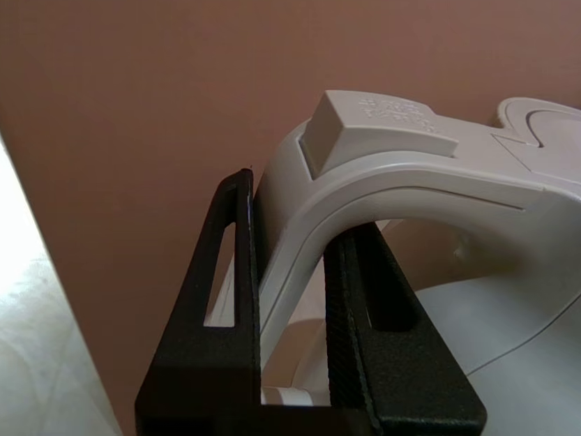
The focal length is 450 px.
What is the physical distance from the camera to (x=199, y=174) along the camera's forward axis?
48.4 cm

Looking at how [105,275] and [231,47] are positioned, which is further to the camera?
[105,275]

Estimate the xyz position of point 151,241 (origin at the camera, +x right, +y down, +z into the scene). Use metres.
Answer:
(-0.166, 0.028, 0.534)

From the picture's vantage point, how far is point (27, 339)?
45.06 inches

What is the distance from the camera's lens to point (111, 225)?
0.513 metres

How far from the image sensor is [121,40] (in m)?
0.376

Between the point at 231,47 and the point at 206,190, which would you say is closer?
the point at 231,47

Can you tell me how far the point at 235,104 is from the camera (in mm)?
432

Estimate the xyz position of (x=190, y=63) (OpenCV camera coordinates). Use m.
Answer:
(-0.089, -0.137, 0.399)

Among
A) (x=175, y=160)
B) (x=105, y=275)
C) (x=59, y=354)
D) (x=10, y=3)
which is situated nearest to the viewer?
(x=10, y=3)

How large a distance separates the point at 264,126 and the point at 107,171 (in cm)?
17.4

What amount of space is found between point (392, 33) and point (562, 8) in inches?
5.50

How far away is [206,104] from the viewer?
42.9cm

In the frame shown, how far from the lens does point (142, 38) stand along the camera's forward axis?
37.8cm

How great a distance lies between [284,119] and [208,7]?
12.8 centimetres

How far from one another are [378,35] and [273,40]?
0.297ft

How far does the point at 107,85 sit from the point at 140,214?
15.7 centimetres

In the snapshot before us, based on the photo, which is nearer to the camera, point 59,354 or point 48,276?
point 59,354

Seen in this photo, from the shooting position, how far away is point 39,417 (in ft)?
3.310

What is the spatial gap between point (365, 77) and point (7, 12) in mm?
311

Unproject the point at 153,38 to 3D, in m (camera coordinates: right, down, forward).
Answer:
(-0.117, -0.153, 0.379)

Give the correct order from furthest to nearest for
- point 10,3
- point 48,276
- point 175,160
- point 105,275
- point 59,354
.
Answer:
point 48,276, point 59,354, point 105,275, point 175,160, point 10,3

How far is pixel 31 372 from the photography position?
3.553 feet
